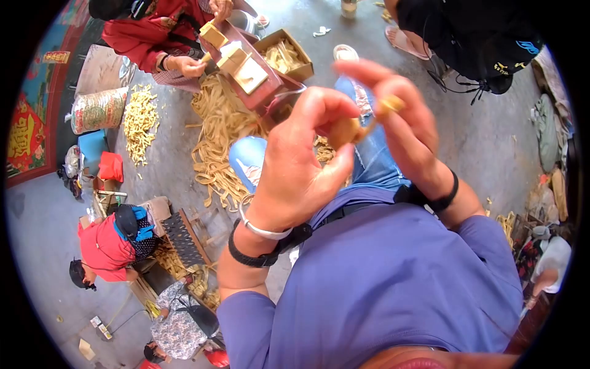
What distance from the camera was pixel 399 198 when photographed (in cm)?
26.1

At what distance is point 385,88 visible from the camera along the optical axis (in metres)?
0.126

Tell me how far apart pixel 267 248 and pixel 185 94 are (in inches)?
48.20

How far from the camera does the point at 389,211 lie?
25.3 cm

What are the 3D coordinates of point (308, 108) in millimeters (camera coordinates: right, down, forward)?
(11, -51, 124)

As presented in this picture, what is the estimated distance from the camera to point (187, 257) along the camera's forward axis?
898 mm

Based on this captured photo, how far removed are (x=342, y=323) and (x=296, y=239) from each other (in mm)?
132

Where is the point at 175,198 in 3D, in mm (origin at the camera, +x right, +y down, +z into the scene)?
(-884, 129, 1231)

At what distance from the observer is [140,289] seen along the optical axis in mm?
1226

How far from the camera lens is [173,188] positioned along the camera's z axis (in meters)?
1.218

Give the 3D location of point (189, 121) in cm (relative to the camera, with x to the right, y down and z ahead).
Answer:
(-67.4, -39.5, 106.2)

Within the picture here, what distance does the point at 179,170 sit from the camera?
117.1 centimetres

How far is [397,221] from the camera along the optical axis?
21.9cm

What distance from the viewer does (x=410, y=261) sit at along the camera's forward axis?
0.172m

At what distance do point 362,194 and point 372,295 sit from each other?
0.254m

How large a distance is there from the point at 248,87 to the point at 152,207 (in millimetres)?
1094

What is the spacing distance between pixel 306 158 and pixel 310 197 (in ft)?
0.101
